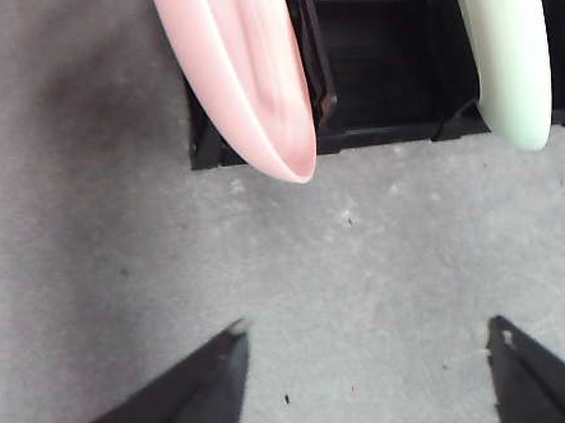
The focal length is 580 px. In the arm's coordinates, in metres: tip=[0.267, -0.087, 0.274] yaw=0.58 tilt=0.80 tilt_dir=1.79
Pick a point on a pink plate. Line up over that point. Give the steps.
Pink plate: at (235, 79)
Where the gripper would land: (229, 395)
Error right in the image ≈ -0.028 m
Error up in the image ≈ 0.111 m
Image right, in the arm's axes = (cos(yaw), sin(yaw)) = (cos(0.58), sin(0.58)) = (0.836, 0.548)
Image up, in the arm's axes = (-sin(yaw), cos(yaw)) = (-0.548, 0.836)
Move = error right * image right + error up * image up = -0.028 * (0.836, 0.548) + 0.111 * (-0.548, 0.836) = (-0.084, 0.077) m
Target = tip + move = (0.267, -0.087) + (-0.084, 0.077) = (0.183, -0.010) m
Distance to move = sqrt((-0.084)^2 + 0.077^2) = 0.114 m
Lined up before the move (within 0.02 m)? 0.114 >= 0.02, so no
